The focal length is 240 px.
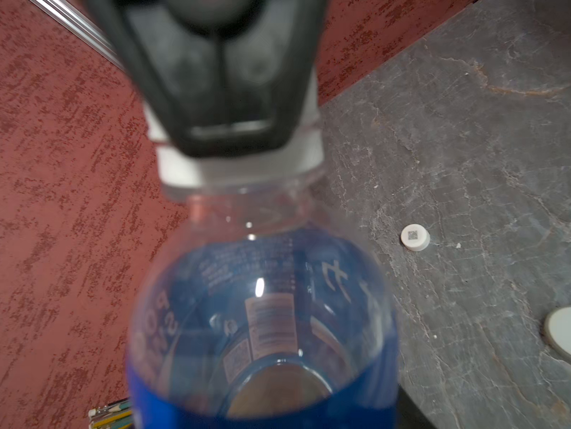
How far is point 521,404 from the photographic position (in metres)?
0.201

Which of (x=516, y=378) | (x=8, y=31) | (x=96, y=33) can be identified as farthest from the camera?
(x=96, y=33)

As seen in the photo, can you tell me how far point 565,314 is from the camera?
198 millimetres

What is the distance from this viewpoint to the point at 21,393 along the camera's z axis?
0.357 meters

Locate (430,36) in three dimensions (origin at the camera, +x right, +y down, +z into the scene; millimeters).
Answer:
(261, -301, 440)

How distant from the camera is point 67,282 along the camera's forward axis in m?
0.427

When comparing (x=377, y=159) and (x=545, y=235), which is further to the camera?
(x=377, y=159)

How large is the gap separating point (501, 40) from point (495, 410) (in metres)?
0.424

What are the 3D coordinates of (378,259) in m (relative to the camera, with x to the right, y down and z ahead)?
(0.126, 0.057, 0.330)

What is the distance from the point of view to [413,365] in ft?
0.845

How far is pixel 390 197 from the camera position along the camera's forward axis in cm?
35.7

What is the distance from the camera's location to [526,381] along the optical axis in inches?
8.04

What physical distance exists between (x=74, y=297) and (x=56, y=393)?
138 millimetres

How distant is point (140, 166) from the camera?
1.902 feet

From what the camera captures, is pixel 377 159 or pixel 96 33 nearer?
pixel 377 159

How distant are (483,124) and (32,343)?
728 millimetres

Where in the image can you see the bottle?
(262, 316)

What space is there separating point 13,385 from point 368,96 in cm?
74.9
